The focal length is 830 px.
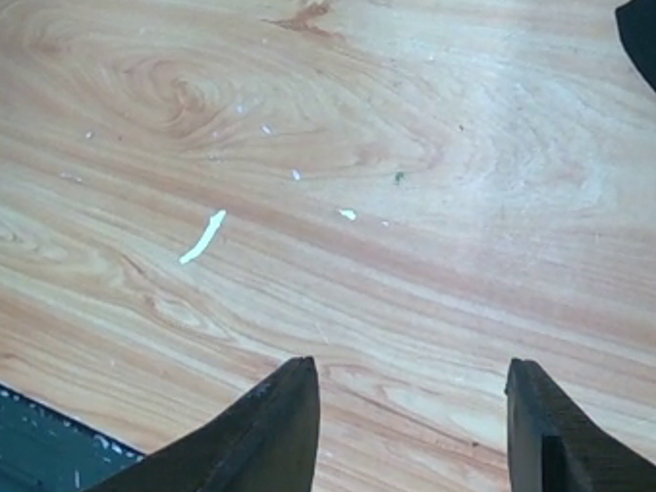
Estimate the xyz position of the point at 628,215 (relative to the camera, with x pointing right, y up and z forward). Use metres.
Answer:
(0.093, 0.010, 0.247)

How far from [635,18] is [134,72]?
0.208m

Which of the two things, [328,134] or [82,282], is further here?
[82,282]

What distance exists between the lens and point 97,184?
37.7 centimetres

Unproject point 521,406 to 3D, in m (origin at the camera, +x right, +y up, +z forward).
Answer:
(0.028, -0.023, 0.115)

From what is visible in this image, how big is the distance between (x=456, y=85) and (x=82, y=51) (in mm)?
175

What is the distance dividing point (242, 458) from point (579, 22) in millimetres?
196

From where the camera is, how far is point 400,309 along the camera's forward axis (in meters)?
0.301

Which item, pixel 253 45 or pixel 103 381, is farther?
pixel 103 381

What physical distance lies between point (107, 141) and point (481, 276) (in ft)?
0.585

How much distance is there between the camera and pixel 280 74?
0.312 meters

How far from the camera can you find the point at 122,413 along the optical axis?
1.300ft

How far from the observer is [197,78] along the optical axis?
334 mm

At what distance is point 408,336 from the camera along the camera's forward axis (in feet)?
0.987

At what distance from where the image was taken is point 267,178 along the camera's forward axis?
1.064 ft

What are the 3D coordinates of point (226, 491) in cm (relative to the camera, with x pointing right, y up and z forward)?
(-1.0, -2.6, 8.8)

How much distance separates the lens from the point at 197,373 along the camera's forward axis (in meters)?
0.364

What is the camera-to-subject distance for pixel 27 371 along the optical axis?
429 mm

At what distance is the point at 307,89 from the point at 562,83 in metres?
0.096

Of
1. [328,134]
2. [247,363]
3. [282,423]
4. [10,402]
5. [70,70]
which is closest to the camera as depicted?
[282,423]

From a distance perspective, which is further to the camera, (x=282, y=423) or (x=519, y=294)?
(x=519, y=294)

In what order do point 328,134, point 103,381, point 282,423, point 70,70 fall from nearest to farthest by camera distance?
point 282,423 → point 328,134 → point 70,70 → point 103,381
